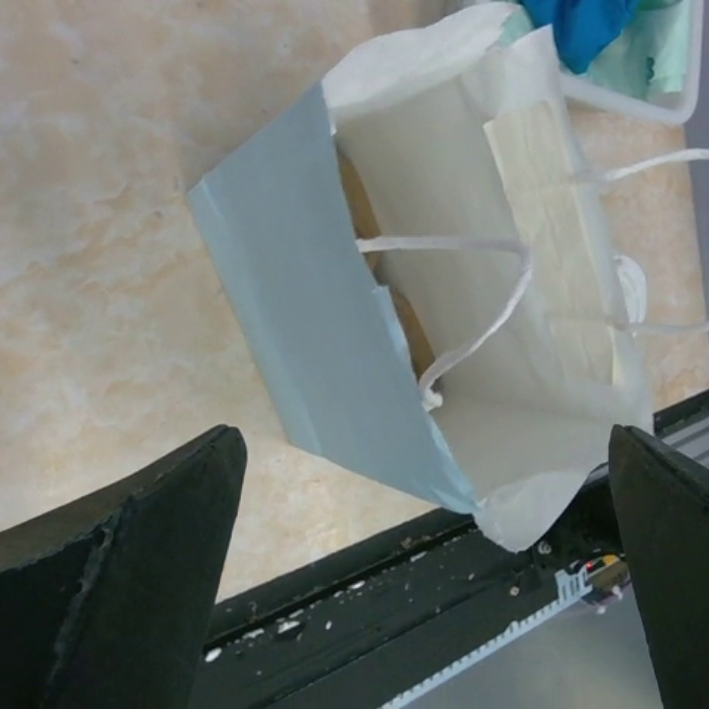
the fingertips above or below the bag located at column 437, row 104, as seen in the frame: below
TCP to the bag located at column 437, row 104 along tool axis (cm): 26
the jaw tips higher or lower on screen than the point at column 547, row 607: higher
